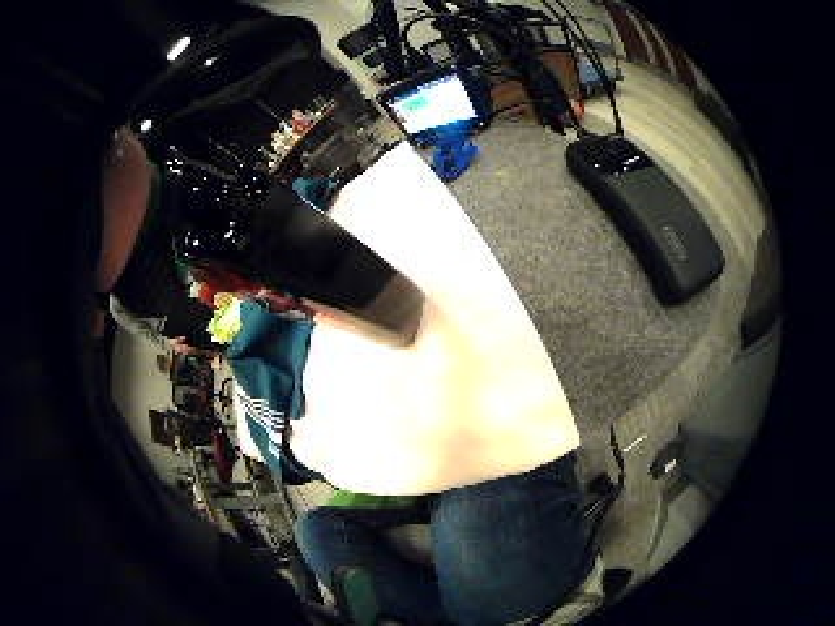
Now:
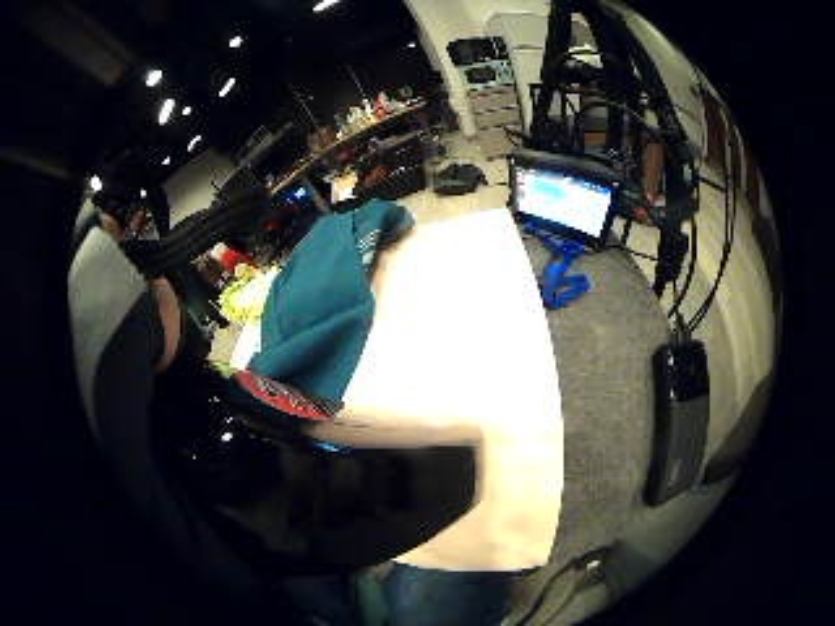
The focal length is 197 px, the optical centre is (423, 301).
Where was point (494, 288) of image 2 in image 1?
[401, 190]
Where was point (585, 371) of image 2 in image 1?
[499, 204]
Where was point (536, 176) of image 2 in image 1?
[404, 99]
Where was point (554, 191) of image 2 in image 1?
[421, 102]
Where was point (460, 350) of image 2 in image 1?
[383, 243]
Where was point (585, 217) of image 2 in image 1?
[457, 108]
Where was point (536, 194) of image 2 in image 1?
[411, 112]
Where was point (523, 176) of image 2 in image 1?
[394, 105]
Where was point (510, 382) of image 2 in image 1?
[426, 240]
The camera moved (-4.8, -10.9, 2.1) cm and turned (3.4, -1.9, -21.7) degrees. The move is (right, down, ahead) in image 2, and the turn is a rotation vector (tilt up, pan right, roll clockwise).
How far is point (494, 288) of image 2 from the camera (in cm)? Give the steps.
In image 1: (401, 190)
Lens distortion: too large to triangulate
Depth ≈ 20.8 cm
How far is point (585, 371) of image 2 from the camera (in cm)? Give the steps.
In image 1: (499, 204)
Lens distortion: too large to triangulate
Depth ≈ 13.7 cm
